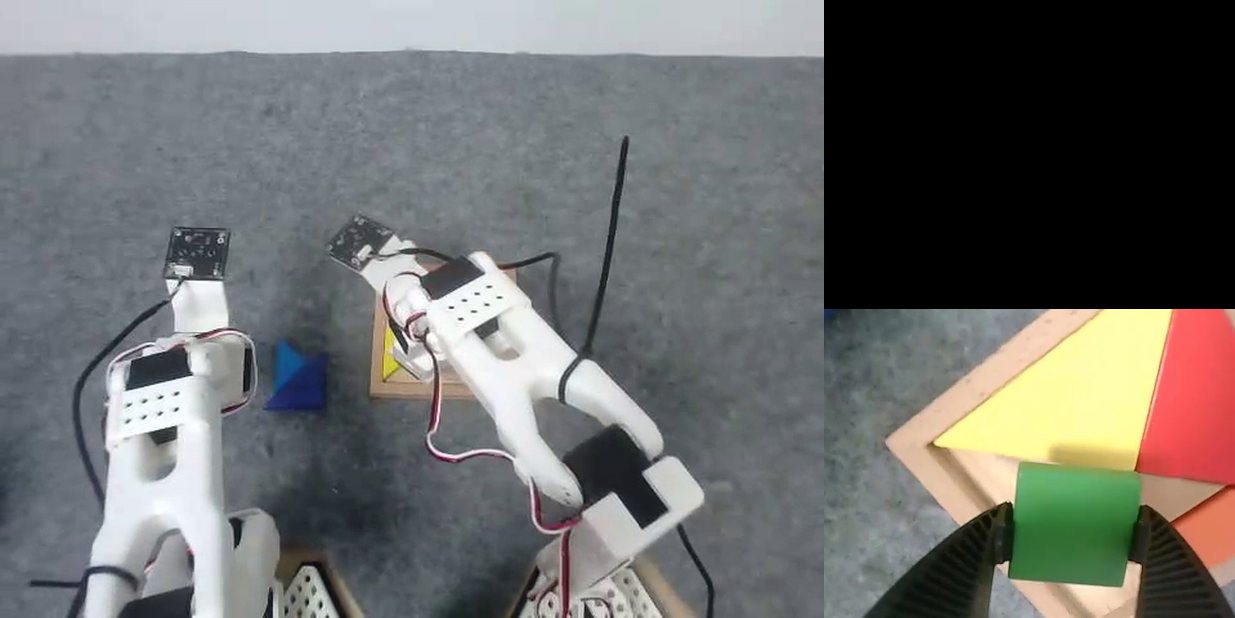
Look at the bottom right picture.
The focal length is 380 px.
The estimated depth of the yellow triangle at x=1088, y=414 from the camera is 14 centimeters.
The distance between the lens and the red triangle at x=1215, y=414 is 14 centimeters.
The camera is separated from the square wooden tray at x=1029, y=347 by 13 centimeters.
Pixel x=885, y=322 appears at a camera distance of 13 centimeters.
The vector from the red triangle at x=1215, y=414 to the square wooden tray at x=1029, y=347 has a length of 7 centimeters.
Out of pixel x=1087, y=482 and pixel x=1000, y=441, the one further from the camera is pixel x=1000, y=441.
